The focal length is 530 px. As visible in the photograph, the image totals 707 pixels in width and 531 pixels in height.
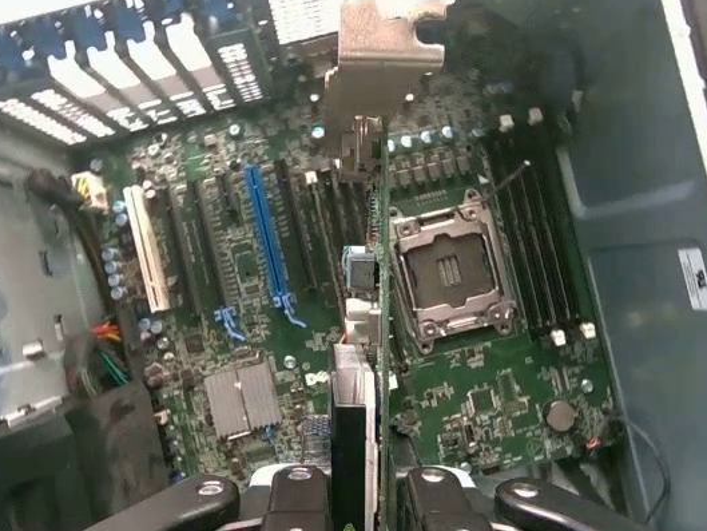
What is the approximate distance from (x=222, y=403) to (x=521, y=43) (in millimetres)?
322

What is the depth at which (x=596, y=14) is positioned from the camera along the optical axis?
0.933ft

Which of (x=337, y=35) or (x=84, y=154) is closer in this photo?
(x=337, y=35)

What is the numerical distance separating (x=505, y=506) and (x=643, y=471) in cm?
31.6

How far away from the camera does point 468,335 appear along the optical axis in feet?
1.197

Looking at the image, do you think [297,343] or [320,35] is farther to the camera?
[297,343]

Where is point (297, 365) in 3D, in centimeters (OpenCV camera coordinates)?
(-3.9, 6.9, 35.9)

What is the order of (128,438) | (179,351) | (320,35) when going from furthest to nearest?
(179,351) → (320,35) → (128,438)

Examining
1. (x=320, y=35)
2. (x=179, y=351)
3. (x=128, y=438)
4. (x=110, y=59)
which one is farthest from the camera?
(x=179, y=351)

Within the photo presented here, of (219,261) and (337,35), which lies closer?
(337,35)

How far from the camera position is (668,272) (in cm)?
27.9

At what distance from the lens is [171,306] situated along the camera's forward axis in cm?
35.7

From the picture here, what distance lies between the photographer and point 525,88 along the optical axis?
368mm

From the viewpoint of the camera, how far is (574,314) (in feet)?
1.186

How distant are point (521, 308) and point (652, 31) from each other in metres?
0.185

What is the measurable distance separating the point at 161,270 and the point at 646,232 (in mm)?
299

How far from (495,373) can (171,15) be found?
292 mm

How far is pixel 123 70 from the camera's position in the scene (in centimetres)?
27.1

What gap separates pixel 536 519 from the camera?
0.091 metres

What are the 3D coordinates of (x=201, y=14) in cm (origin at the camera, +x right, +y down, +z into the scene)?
(-7.4, -12.1, 25.1)

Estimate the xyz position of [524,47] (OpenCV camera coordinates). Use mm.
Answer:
(118, -151, 369)

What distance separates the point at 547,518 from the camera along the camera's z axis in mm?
91

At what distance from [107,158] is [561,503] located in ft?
1.173
